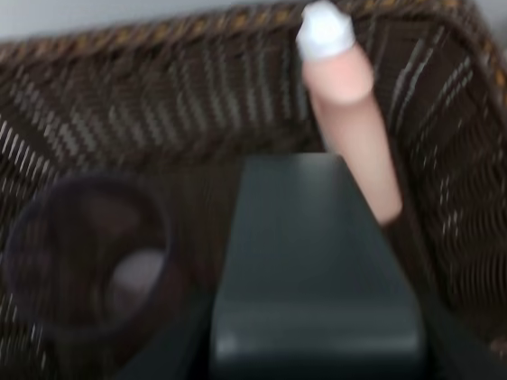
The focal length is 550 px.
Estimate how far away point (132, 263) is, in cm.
34.4
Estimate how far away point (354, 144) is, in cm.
31.0
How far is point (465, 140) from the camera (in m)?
0.311
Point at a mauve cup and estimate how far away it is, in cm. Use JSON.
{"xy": [93, 275], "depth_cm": 33.6}
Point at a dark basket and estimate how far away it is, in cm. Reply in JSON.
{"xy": [165, 102], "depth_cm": 35.9}
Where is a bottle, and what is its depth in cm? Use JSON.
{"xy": [337, 72], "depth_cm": 29.9}
